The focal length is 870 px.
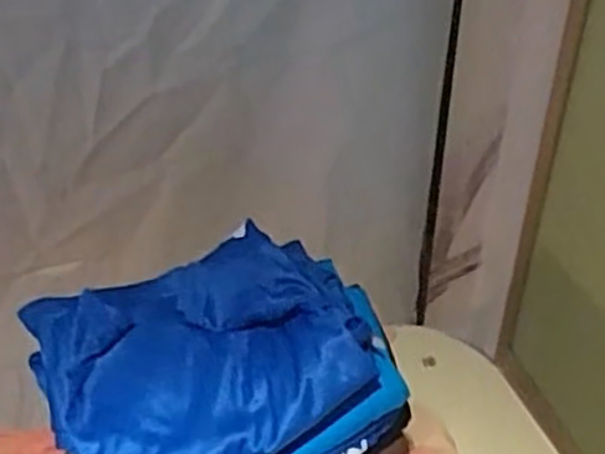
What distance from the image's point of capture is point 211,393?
765 mm

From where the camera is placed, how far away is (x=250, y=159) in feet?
3.87

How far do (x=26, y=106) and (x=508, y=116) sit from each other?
0.70m

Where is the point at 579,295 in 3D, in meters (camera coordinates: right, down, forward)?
(0.475, 0.117, 1.455)

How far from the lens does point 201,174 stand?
1164 mm

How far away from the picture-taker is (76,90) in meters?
1.01

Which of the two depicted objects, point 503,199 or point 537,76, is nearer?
point 537,76

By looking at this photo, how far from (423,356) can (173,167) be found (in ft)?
1.33

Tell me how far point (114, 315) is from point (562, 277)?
91.1 centimetres

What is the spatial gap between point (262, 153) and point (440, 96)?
26.3cm

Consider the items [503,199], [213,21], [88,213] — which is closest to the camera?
[213,21]

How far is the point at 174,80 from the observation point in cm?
103.4

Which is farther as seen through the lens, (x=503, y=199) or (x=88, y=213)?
(x=503, y=199)

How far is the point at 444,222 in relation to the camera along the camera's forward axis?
56.71 inches

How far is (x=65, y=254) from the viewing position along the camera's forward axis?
115.8cm

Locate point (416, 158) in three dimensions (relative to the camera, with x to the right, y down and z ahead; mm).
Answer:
(167, -100, 1257)

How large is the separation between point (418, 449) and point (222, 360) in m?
0.33

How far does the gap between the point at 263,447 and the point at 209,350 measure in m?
0.12

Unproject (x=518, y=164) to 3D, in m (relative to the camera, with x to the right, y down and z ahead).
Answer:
(0.348, -0.100, 1.376)

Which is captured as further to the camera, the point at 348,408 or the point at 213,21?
the point at 213,21

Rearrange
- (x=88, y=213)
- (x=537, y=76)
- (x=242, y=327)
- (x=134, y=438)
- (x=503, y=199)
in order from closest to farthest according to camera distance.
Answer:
(x=134, y=438) → (x=242, y=327) → (x=88, y=213) → (x=537, y=76) → (x=503, y=199)

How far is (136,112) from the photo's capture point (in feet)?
3.44

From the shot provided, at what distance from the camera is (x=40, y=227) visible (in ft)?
3.70
